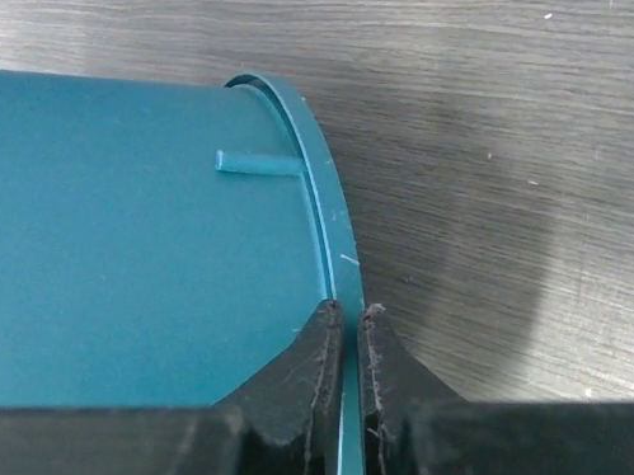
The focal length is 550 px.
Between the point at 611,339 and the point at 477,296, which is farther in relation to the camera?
the point at 477,296

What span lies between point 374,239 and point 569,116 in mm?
108

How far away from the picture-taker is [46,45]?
0.425 meters

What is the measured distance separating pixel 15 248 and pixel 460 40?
0.597 feet

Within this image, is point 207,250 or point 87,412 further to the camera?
point 207,250

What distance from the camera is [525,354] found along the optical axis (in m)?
0.235

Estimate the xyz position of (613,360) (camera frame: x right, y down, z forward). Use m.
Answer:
(0.120, 0.050, 0.212)

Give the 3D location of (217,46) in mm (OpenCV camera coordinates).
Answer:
(-55, -108, 316)

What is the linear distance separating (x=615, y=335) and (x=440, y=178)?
0.099m

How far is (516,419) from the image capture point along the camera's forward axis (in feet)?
0.108

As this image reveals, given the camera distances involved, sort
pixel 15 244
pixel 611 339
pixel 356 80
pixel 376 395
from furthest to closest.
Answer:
1. pixel 356 80
2. pixel 611 339
3. pixel 15 244
4. pixel 376 395

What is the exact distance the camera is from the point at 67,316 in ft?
0.474

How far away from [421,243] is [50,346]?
0.547ft

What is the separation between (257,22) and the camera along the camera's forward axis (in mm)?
295

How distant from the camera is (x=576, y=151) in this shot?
20.8cm

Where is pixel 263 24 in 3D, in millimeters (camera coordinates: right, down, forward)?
(-28, -112, 293)

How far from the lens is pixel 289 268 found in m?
0.162

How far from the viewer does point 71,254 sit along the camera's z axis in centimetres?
15.1

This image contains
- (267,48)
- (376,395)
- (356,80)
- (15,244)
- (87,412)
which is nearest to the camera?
(87,412)

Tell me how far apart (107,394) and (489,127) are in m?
0.175

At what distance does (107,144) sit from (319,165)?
0.064m

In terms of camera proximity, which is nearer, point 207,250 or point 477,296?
point 207,250

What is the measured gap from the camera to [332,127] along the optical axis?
278 mm
